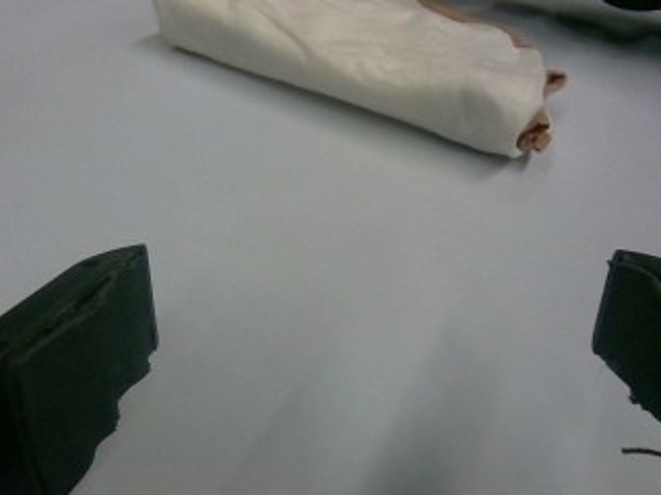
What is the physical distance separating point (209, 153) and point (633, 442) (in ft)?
0.631

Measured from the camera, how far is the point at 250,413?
0.130m

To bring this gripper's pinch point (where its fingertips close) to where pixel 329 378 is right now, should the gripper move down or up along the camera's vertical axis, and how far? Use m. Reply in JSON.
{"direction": "down", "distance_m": 0.039}

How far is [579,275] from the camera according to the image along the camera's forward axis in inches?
6.91

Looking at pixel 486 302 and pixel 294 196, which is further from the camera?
pixel 294 196

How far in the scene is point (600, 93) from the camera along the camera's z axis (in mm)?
277

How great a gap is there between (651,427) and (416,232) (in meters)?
0.101

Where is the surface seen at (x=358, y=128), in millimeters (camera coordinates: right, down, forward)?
(14, -60, 227)

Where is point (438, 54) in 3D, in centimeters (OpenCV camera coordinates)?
(5.3, -9.5, 21.9)

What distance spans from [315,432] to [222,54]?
210 millimetres

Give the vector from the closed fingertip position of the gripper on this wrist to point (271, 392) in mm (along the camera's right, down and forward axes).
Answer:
(-28, 42, 23)

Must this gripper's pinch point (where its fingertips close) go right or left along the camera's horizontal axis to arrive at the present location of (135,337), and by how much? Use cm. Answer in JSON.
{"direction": "left", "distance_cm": 4.5}

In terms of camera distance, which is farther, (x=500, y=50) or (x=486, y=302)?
(x=500, y=50)

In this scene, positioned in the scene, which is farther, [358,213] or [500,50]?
[500,50]

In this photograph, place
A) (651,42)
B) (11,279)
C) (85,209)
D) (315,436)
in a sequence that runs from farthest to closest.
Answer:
(651,42), (85,209), (11,279), (315,436)

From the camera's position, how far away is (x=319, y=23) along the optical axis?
248 millimetres

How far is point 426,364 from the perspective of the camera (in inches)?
5.72

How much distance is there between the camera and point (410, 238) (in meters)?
0.181

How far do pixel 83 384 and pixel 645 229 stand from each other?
8.69 inches

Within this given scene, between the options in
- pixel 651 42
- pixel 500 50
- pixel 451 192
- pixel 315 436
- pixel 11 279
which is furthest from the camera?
pixel 651 42

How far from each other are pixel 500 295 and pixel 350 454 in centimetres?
8.1

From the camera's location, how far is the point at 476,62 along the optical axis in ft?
0.692

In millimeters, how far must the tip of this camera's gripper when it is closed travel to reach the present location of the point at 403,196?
91

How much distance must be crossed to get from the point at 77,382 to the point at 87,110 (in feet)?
0.642

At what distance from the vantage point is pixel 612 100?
273 millimetres

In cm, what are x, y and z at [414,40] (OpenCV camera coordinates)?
(4.4, -10.9, 23.4)

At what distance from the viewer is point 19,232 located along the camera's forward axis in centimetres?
16.7
